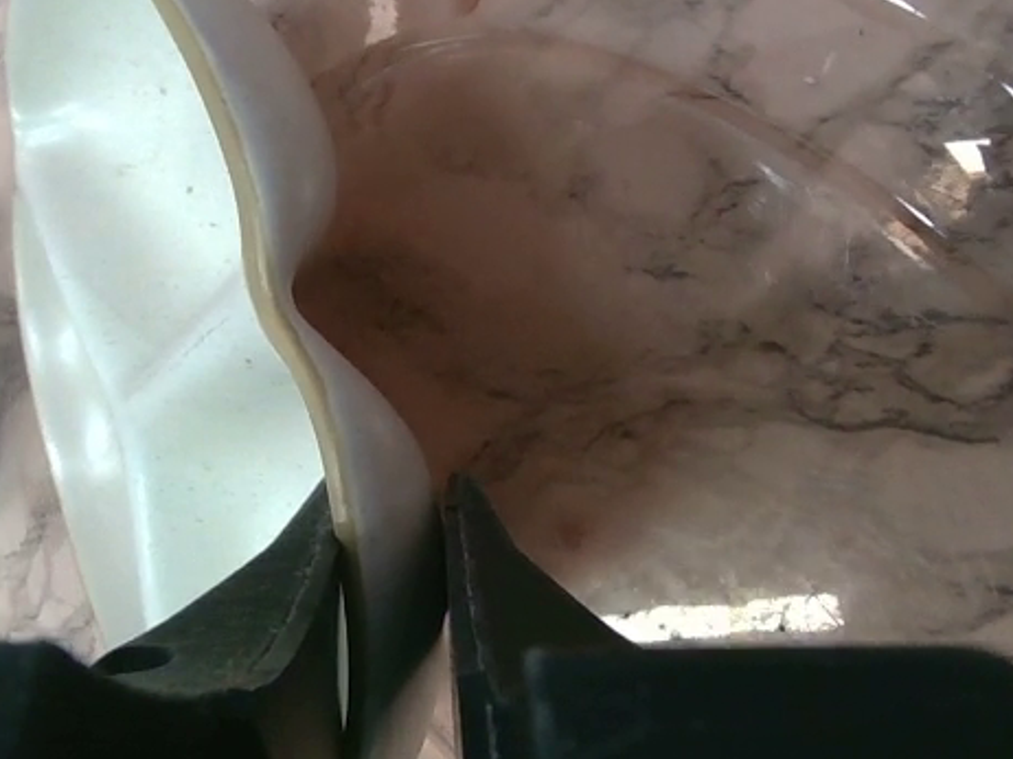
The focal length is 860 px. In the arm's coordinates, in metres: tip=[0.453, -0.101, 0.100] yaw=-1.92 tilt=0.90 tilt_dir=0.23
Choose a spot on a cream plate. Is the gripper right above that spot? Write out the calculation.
Cream plate: pixel (176, 167)
Where the gripper would land: (598, 418)
Error right in the image ≈ -0.080 m
Error up in the image ≈ 0.061 m
Image right, in the arm's axes = (cos(yaw), sin(yaw)) = (cos(-1.92), sin(-1.92)) = (-0.342, -0.940)
Image up, in the arm's axes = (-sin(yaw), cos(yaw)) = (0.940, -0.342)
Move = error right · image right + error up · image up = -0.080 · (-0.342, -0.940) + 0.061 · (0.940, -0.342) = (0.085, 0.054) m
New position = tip + move = (0.453, -0.101) + (0.085, 0.054) = (0.538, -0.047) m
Length of the move = √(0.085² + 0.054²) = 0.101 m
Lined up (within 0.02 m)? 0.101 ≥ 0.02, so no
